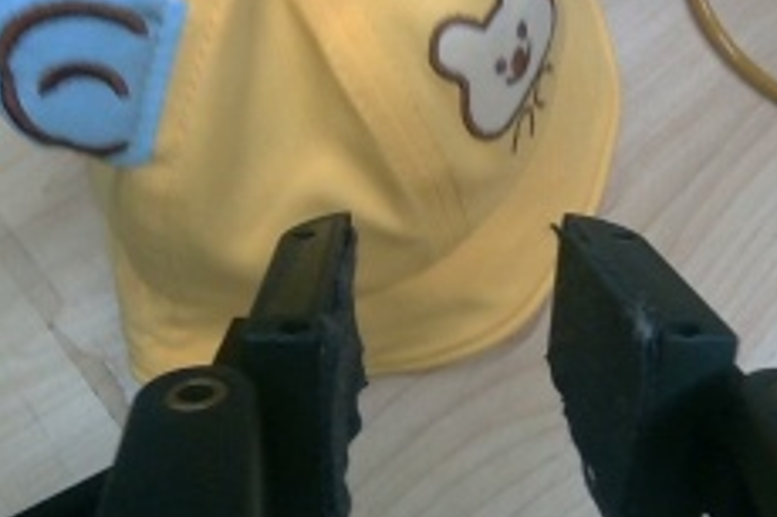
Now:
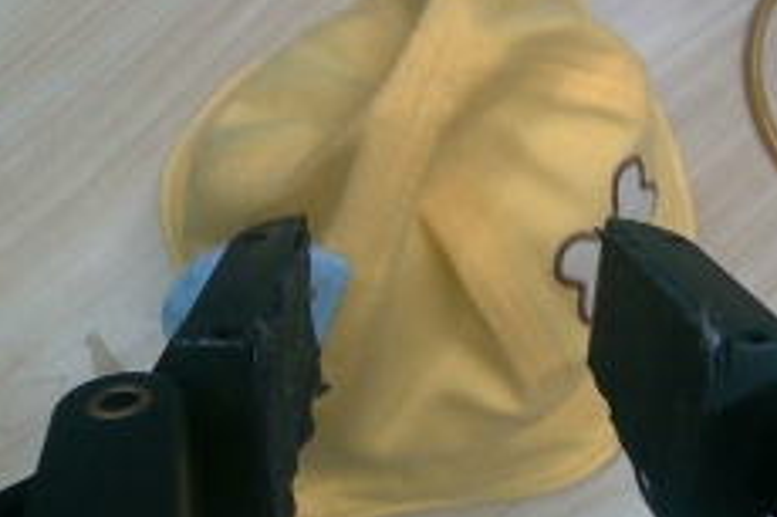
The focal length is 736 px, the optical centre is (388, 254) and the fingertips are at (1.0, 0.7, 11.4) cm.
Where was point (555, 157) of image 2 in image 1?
out of view
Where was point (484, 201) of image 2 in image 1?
out of view
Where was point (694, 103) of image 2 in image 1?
out of view
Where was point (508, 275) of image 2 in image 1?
[378, 56]
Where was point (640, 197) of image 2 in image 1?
out of view
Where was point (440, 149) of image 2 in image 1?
out of view
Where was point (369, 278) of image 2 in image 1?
[205, 23]
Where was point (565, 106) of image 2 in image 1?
out of view
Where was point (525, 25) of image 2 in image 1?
out of view
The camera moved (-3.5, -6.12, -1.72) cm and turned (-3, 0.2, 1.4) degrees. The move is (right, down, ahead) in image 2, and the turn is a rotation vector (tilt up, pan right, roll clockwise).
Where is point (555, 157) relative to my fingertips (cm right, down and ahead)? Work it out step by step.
In image 1: out of view, so can't triangulate
Estimated depth ≈ 18.8 cm
Right of the camera = (x − centre x) × depth ÷ focal length = (555 − 388) × 18.8 ÷ 736 = 4.3 cm
Down from the camera = (y − centre y) × depth ÷ focal length = (157 − 254) × 18.8 ÷ 736 = -2.5 cm
From the fingertips = (right, down, depth) − fingertips = (4.3, -2.5, 18.8) − (1.0, 0.7, 11.4) = (3.3, -3.2, 7.4) cm
Would closing now pinch that exact spot? no
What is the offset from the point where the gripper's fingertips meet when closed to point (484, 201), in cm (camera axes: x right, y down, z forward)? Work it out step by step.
In image 1: out of view, so can't triangulate
Estimated depth ≈ 18.7 cm
Right of the camera = (x − centre x) × depth ÷ focal length = (484 − 388) × 18.7 ÷ 736 = 2.4 cm
Down from the camera = (y − centre y) × depth ÷ focal length = (201 − 254) × 18.7 ÷ 736 = -1.3 cm
From the fingertips = (right, down, depth) − fingertips = (2.4, -1.3, 18.7) − (1.0, 0.7, 11.4) = (1.4, -2.0, 7.3) cm
Would closing now pinch that exact spot? no
